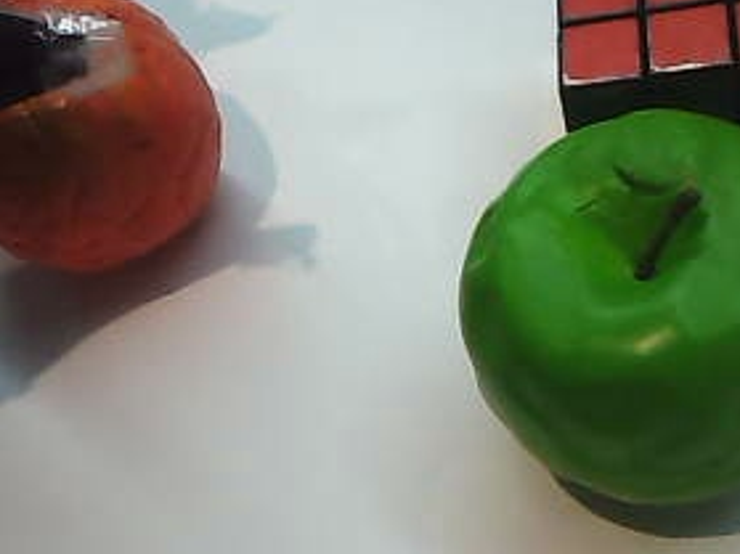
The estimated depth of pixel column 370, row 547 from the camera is 11.3 in.
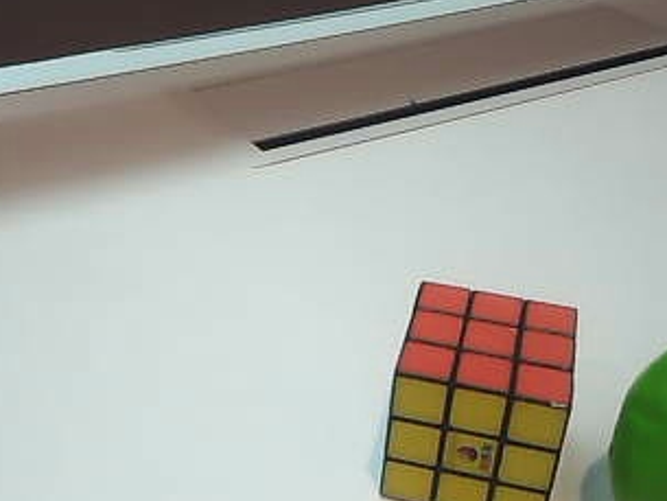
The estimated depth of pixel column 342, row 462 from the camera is 14.1 in.
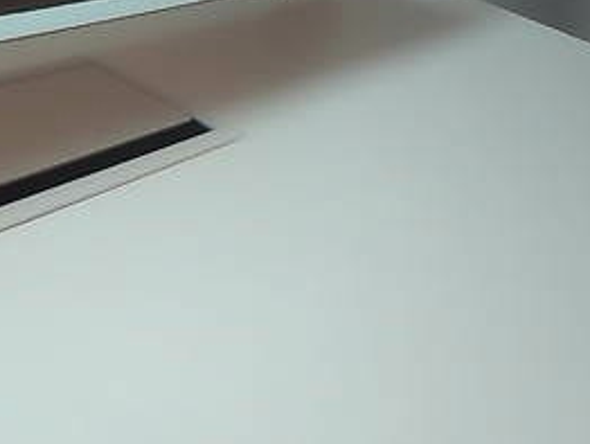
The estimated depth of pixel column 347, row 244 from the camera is 19.5 in.
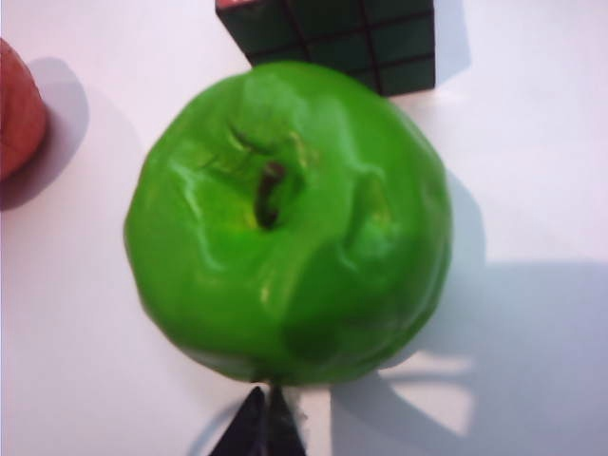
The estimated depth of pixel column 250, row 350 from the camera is 3.2 in.
